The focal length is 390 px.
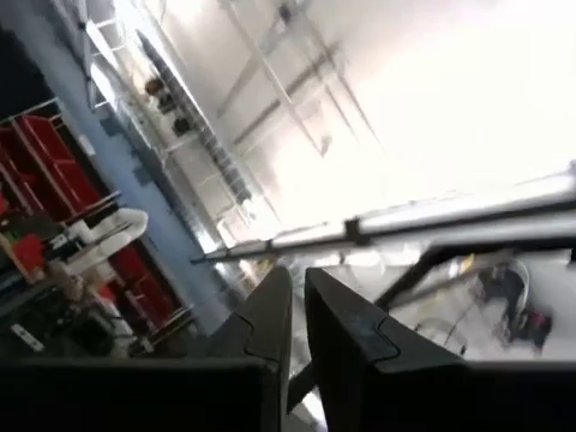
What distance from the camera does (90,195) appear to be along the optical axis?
3694 mm

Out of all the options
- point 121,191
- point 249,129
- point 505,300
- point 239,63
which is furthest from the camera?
point 121,191

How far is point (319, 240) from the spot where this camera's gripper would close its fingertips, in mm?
2204

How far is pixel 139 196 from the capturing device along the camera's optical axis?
420.0 centimetres

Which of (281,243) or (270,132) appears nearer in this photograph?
(281,243)

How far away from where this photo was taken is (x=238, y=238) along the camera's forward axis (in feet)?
13.464

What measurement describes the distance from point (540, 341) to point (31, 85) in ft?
15.224

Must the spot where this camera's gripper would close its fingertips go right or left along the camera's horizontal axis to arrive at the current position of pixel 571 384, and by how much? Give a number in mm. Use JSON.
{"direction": "right", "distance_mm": 22}

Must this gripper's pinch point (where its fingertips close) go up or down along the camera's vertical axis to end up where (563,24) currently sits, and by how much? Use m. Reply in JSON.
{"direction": "up", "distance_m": 0.712}

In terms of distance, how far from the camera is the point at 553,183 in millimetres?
1470

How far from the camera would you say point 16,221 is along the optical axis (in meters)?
2.587

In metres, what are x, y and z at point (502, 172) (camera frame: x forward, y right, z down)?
(1.869, 1.000, -0.205)

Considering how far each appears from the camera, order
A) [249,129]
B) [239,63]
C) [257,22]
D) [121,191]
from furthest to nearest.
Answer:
1. [121,191]
2. [249,129]
3. [239,63]
4. [257,22]

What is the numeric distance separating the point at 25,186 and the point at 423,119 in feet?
11.069

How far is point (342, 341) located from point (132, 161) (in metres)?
4.625

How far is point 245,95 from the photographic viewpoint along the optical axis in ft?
10.368

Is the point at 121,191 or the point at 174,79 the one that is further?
the point at 121,191

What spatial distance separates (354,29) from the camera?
2.091m

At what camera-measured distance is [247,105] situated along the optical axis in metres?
3.196

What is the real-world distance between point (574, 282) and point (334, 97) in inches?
62.27

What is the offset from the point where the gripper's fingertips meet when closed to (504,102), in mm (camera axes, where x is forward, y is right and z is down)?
(1612, 927, -509)

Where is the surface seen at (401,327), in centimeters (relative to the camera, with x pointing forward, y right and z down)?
(7.1, 2.0, 2.0)

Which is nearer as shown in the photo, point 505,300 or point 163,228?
point 505,300

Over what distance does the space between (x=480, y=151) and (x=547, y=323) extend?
0.971 meters

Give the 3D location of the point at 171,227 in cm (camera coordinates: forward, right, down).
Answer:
(427.6, -131.3, 12.7)

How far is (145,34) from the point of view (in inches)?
133.89

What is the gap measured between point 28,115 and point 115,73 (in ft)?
3.296
